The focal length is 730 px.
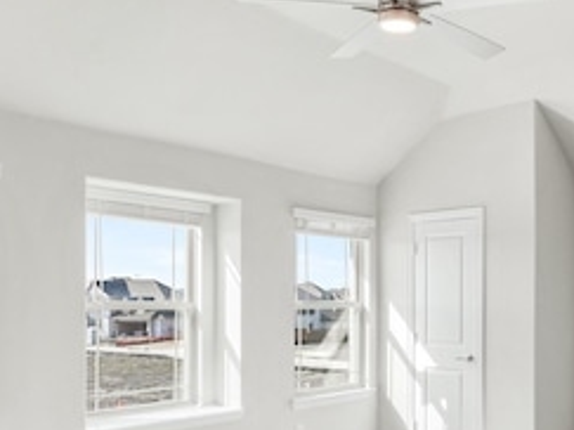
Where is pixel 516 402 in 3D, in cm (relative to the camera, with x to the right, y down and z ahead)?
(169, 138, 512)

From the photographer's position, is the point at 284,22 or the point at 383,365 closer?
the point at 284,22

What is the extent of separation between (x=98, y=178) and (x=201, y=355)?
1.47m

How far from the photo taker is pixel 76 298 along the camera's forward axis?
14.3ft

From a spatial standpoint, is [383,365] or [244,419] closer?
[244,419]

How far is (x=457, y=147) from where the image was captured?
5.71m

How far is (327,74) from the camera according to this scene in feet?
16.2

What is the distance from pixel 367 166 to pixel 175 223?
1.69 metres

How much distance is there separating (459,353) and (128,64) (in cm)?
315

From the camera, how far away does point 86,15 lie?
12.6 ft

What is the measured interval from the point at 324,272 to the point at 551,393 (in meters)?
2.02

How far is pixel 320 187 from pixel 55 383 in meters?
2.49

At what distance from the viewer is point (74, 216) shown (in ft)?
14.3

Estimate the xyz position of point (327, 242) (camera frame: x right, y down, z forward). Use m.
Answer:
(0.35, 0.23, 5.96)

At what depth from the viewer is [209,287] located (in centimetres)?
528

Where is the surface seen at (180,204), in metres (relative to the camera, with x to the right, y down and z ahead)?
(-0.69, -0.05, 5.16)

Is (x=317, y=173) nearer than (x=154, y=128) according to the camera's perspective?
No

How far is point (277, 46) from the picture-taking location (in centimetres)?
457

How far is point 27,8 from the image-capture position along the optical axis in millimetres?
3688

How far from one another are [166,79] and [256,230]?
4.46 feet

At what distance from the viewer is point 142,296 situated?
194 inches
